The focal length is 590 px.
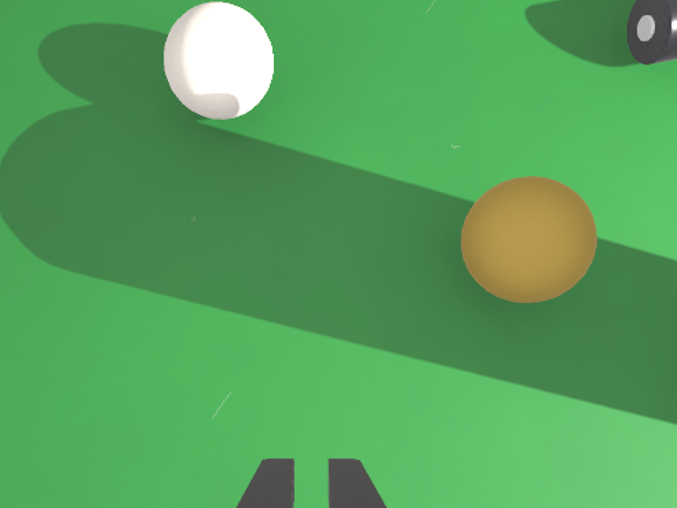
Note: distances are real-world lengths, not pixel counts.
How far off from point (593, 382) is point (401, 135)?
11.0 centimetres

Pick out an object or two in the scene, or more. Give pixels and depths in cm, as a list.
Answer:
- ball [529,240]: 17.5 cm

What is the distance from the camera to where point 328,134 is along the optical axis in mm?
231

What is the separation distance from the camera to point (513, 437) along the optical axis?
0.623 feet

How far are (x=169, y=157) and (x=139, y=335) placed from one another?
0.071m

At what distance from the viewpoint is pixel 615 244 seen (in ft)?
0.710

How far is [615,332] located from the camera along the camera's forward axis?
20.4 cm

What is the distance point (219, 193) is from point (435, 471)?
0.123m

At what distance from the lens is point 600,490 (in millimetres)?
185

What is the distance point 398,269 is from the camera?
0.210 meters

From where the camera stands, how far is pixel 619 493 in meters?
0.185

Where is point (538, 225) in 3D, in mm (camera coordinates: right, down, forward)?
(56, -8, 175)

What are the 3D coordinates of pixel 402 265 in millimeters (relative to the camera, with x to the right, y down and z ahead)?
(22, 4, 211)

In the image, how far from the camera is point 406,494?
0.597 ft

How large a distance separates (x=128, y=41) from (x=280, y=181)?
0.092 metres
